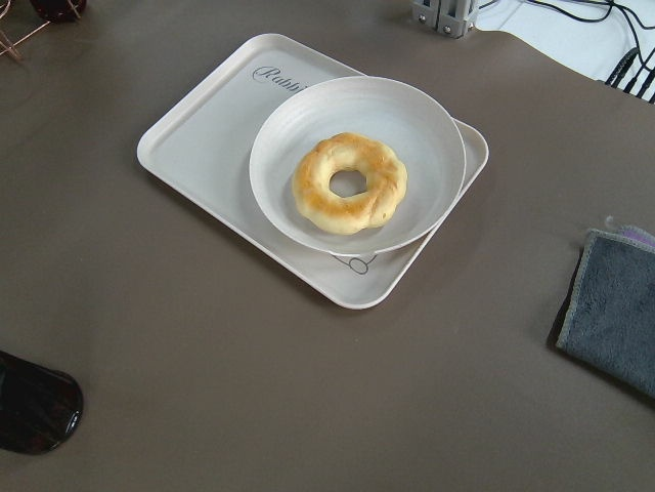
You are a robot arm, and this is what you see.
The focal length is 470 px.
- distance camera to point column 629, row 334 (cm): 36.1
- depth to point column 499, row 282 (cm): 39.8
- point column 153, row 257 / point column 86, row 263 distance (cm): 6.5
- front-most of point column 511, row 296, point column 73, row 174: point column 511, row 296
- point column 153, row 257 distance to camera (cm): 44.1
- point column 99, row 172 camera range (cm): 49.2
